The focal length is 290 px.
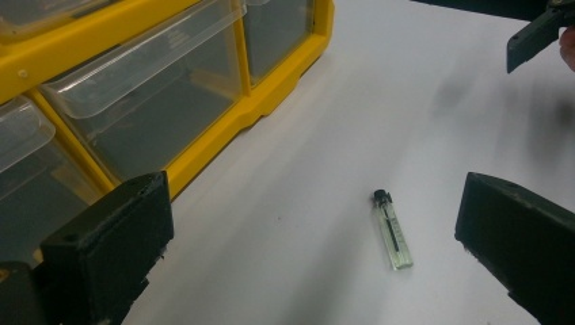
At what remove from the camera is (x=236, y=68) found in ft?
0.699

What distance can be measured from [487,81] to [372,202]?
0.200 meters

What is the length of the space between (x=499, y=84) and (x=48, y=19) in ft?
1.145

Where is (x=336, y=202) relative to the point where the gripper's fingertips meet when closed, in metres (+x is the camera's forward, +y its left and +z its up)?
(0.087, -0.024, -0.021)

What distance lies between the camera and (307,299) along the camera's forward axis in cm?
15.9

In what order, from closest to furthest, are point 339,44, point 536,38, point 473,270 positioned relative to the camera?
point 473,270 < point 536,38 < point 339,44

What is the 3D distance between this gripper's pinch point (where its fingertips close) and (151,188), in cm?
5.8

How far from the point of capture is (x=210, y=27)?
0.158 m

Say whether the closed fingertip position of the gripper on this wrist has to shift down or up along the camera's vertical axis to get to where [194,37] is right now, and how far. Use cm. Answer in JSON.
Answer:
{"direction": "up", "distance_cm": 7.1}

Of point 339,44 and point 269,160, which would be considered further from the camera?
point 339,44

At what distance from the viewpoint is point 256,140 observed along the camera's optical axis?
0.240 metres

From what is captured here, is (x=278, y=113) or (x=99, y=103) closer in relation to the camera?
(x=99, y=103)

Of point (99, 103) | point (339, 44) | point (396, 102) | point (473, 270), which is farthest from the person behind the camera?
point (339, 44)

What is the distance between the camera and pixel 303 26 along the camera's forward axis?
0.279 m

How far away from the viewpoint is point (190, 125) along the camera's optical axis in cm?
19.1

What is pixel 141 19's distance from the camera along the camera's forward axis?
12.8cm

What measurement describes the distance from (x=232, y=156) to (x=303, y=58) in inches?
4.73

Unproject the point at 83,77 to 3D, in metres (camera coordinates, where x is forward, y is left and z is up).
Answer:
(0.113, 0.079, 0.033)

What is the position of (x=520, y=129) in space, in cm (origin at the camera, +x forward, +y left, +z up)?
(24.6, -19.7, 2.7)

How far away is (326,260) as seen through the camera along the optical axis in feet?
0.569

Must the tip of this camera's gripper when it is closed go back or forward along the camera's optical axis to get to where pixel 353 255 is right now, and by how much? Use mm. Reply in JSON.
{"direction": "forward", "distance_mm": 63}

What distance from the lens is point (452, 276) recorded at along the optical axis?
0.546 ft

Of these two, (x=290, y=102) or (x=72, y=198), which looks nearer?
(x=72, y=198)

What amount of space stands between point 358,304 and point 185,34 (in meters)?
0.167

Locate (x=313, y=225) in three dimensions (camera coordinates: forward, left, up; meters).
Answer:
(0.189, -0.018, -0.041)

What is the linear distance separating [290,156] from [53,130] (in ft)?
0.492

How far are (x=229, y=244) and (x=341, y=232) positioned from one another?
70mm
